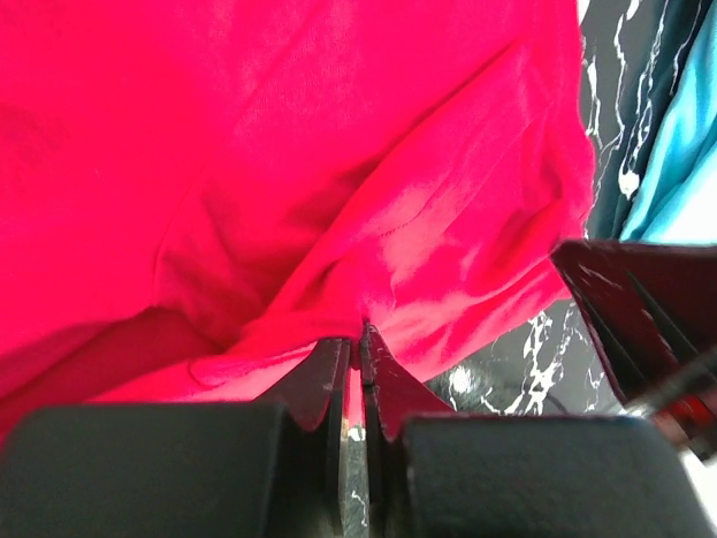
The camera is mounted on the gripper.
Between the point at 1,212 and the point at 617,33, the one closer to the camera is the point at 1,212.
The camera is separated from the point at 375,119 by 0.164 m.
For the point at 106,272 versus the point at 252,313, the deeper object is the point at 252,313.
